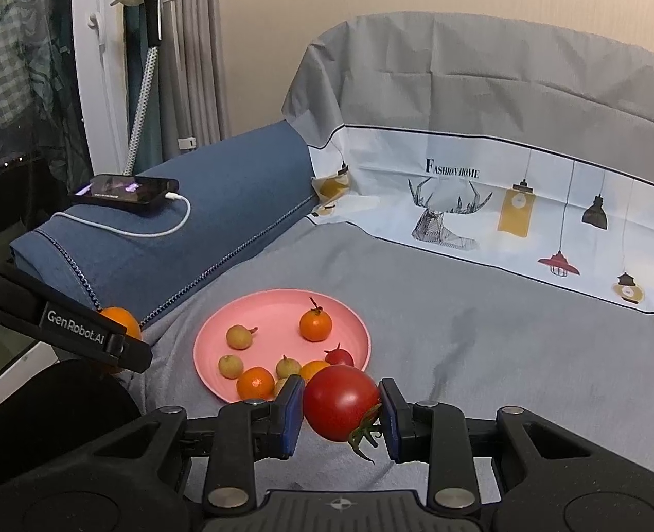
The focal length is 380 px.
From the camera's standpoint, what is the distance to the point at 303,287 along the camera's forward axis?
0.55 metres

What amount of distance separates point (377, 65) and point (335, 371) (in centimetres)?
75.5

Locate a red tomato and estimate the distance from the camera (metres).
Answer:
(341, 402), 0.123 metres

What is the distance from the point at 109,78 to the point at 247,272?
0.91 m

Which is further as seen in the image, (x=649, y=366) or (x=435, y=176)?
(x=435, y=176)

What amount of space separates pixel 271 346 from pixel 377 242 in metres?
0.30

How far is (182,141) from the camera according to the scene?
0.94m

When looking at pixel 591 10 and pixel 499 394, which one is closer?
pixel 499 394

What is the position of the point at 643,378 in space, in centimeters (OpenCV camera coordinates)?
(40.6, 13.6, 35.4)

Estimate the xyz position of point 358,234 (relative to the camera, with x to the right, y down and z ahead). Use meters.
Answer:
(0.055, -0.056, 0.679)

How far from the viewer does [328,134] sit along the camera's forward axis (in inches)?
29.75

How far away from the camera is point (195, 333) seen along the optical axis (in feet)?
1.44

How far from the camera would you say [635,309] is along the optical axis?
469mm

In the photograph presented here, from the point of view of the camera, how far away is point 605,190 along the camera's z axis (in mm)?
599

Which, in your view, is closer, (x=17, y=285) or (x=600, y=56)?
(x=17, y=285)

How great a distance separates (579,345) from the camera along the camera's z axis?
16.60 inches

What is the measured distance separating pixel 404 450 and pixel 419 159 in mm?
733

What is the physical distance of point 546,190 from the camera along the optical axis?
2.125 ft
